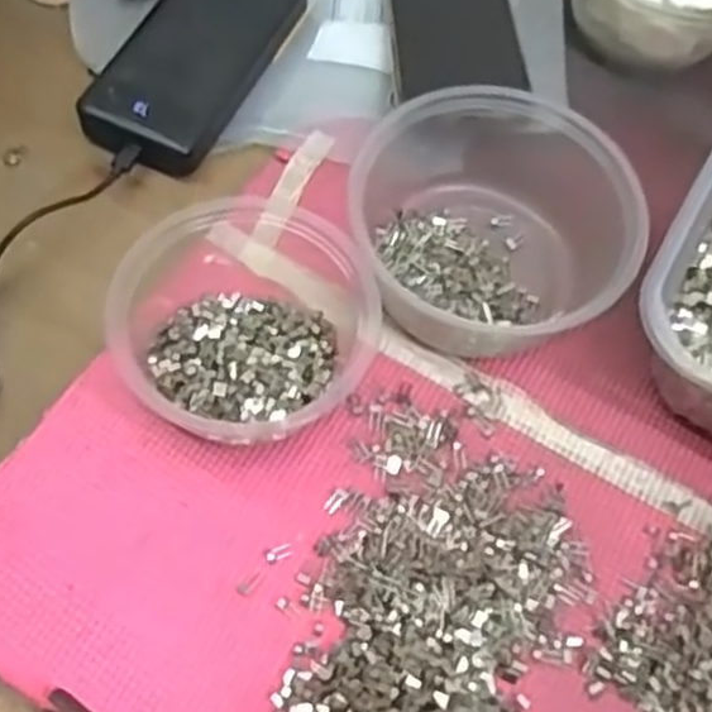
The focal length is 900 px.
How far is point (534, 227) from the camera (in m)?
0.419
